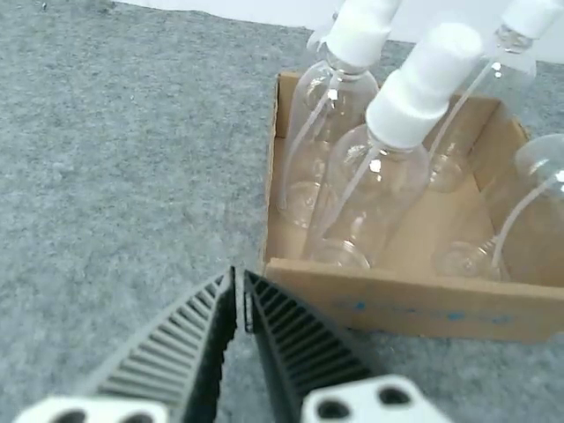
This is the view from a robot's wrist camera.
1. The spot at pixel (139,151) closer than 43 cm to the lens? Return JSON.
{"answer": true}
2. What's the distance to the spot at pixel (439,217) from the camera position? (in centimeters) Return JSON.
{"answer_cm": 24.9}
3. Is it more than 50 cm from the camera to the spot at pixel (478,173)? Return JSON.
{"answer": false}
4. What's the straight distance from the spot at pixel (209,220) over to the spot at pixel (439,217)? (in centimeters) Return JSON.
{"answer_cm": 14.1}
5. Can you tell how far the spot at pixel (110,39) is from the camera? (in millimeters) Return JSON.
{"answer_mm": 324}
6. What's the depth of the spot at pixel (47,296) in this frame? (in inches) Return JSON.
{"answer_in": 7.5}
